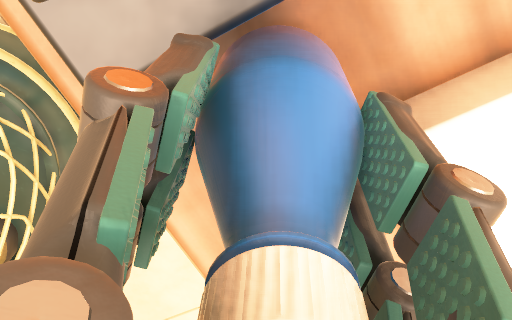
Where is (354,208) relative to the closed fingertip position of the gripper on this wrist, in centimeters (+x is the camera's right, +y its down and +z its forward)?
(2.5, 1.3, 0.1)

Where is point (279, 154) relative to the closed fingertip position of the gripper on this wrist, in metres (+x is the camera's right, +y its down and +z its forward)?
(0.001, -0.002, -0.035)

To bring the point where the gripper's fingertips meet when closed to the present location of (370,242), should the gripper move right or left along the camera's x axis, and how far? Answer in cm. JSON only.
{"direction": "right", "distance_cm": 2.7}

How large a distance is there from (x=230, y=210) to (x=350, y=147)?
0.04 m

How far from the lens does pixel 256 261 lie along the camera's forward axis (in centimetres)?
6.8

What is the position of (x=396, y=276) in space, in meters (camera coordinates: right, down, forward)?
(0.034, 0.028, 0.106)

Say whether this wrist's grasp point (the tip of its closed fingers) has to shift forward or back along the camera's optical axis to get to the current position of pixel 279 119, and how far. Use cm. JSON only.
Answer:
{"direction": "back", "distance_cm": 2.6}

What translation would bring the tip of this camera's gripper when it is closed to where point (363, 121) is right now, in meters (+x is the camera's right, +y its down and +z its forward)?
(0.028, -0.013, 0.004)

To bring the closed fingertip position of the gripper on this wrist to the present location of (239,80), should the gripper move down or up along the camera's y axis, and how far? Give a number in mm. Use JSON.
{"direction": "up", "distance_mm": 22}

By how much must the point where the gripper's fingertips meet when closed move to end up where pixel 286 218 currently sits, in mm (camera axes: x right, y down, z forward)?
(1, 10, -48)

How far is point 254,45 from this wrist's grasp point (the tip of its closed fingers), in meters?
0.04

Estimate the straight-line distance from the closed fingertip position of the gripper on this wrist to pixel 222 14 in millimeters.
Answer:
57

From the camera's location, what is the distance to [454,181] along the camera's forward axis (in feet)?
0.29

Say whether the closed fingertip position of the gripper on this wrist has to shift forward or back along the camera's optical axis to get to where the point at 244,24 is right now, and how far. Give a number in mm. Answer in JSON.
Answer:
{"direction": "forward", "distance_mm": 52}

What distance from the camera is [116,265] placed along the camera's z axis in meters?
0.05

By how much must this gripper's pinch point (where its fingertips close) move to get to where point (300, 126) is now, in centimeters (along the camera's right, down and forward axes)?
(0.6, -0.9, -2.7)

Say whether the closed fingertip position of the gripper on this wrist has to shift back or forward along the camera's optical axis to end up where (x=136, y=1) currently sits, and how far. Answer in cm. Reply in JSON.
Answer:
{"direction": "forward", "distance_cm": 2.1}

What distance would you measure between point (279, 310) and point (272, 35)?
0.354 feet

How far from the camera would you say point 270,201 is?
86 millimetres

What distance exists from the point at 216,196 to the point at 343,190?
0.03 metres
